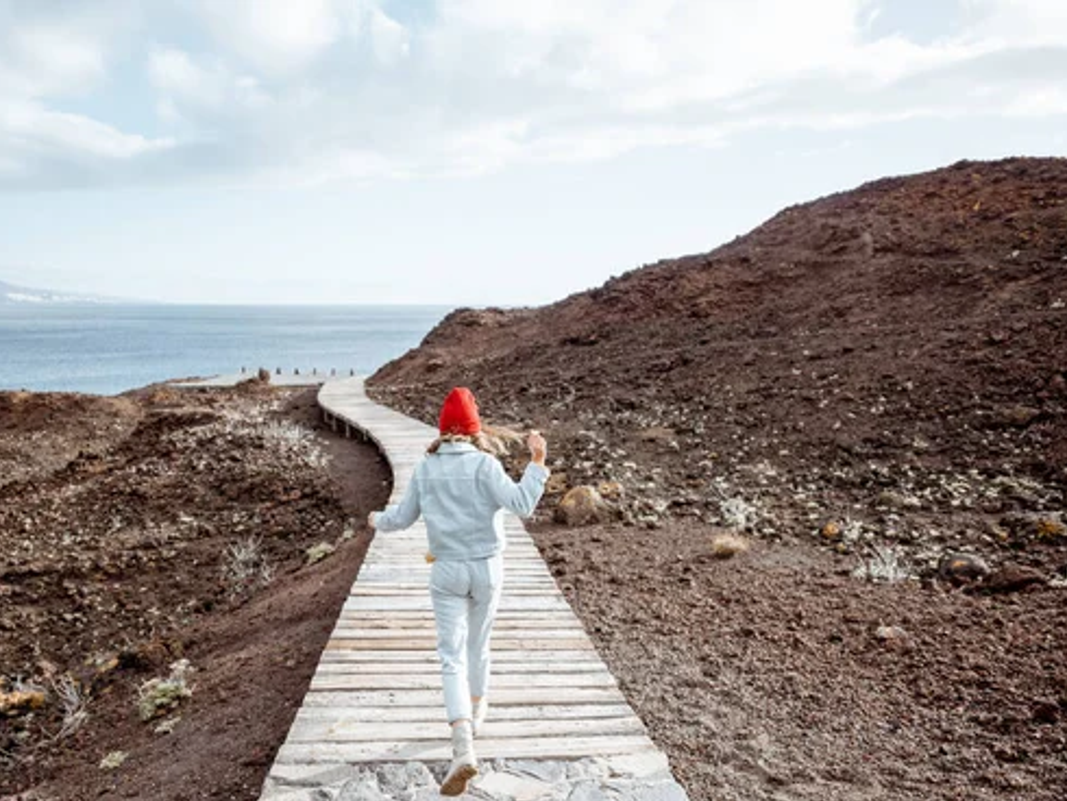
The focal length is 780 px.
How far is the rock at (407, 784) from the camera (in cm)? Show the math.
Edges: (376, 776), (438, 777)
Real size ≈ 31.1 cm
Apparent size = √((438 - 376)² + (777 - 776)²) = 62 px
Depth = focal length × real size / apparent size = 780 × 31.1 / 62 = 391.3 cm
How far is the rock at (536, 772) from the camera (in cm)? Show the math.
Edges: (502, 770), (563, 772)
Real size ≈ 30.9 cm
Apparent size = √((563 - 502)² + (772 - 770)²) = 61 px
Depth = focal length × real size / apparent size = 780 × 30.9 / 61 = 395.1 cm
